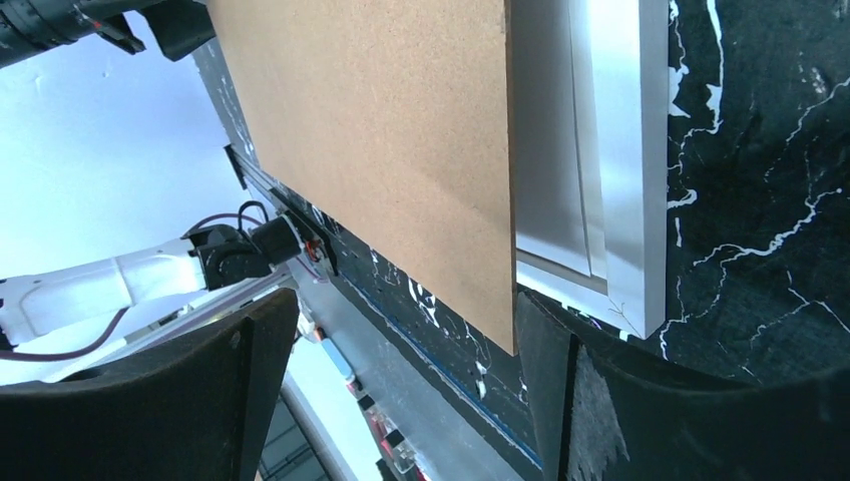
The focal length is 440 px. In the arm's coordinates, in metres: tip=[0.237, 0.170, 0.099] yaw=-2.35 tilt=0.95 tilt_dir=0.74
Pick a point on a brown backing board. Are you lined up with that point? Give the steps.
Brown backing board: pixel (370, 77)
Spot straight below the gripper: (483, 248)
Offset right in the picture ≈ -0.089 m
Offset up in the picture ≈ 0.030 m
Picture right, in the arm's axes = (cos(yaw), sin(yaw)) = (cos(-2.35), sin(-2.35)) = (-0.703, -0.711)
Picture up, in the arm's axes = (-sin(yaw), cos(yaw)) = (0.711, -0.703)
Move = offset right × picture right + offset up × picture up = -0.089 × (-0.703, -0.711) + 0.030 × (0.711, -0.703) = (0.084, 0.042) m
New position = tip + move = (0.237, 0.170) + (0.084, 0.042) = (0.321, 0.212) m
Length of the move = √(0.084² + 0.042²) = 0.094 m
Lined up (within 0.02 m)? 0.094 ≥ 0.02, so no
